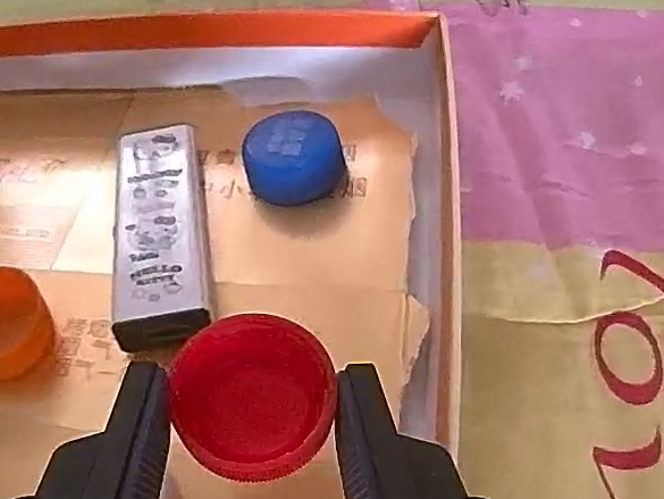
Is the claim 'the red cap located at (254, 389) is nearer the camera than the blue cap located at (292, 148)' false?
no
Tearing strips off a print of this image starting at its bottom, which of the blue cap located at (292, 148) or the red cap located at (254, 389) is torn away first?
the red cap
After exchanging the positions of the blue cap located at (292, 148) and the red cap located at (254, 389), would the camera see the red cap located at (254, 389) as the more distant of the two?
yes
